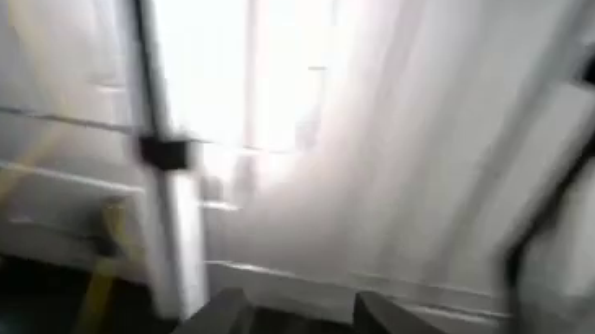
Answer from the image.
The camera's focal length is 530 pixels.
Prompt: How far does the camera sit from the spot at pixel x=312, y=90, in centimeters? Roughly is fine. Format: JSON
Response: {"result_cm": 136}

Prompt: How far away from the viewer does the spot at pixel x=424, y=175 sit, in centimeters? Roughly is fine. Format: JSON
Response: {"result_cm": 150}

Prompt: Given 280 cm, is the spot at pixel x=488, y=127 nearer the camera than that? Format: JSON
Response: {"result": true}

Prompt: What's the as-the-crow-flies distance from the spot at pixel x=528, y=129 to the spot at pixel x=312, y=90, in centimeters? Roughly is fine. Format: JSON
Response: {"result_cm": 54}

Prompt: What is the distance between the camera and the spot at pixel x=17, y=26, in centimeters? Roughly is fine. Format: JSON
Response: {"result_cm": 140}

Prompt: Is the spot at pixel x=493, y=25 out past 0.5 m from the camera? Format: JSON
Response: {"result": true}

